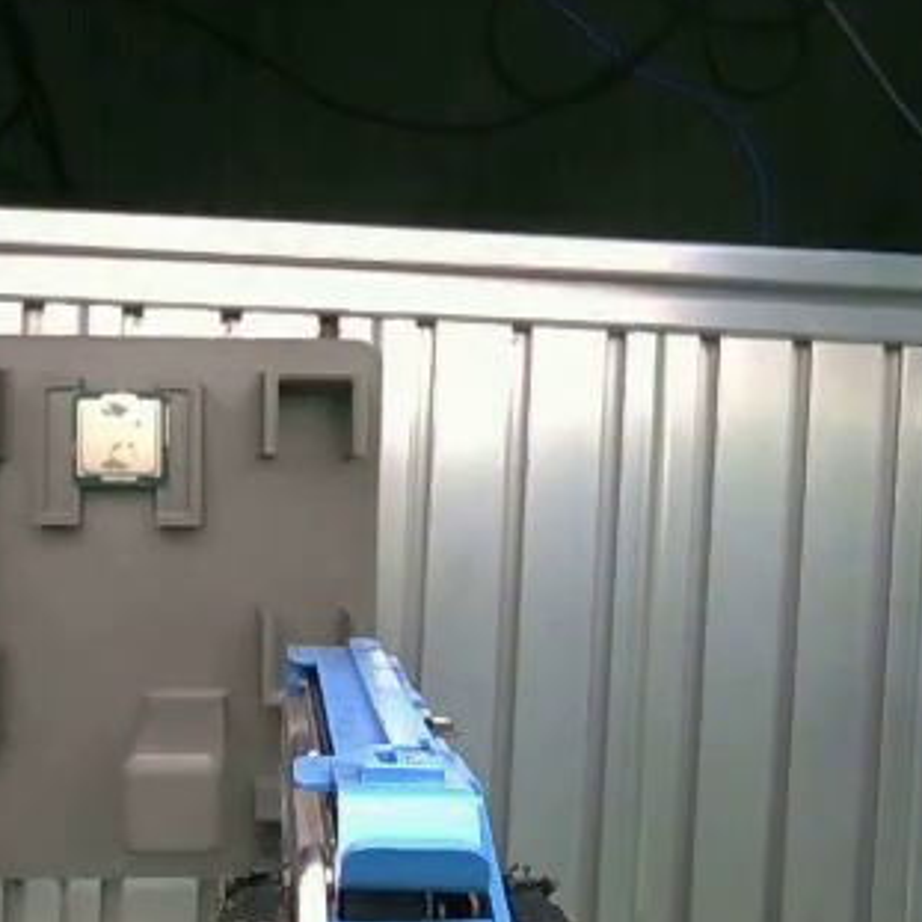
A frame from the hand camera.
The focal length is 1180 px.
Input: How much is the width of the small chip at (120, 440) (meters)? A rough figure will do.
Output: 0.03 m
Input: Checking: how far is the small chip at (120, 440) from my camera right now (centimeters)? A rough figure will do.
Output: 46 cm
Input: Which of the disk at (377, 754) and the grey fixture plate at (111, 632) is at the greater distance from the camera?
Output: The grey fixture plate
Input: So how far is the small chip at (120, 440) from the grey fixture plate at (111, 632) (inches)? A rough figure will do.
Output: 3 in
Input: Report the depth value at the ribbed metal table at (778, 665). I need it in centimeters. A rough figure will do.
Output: 50 cm
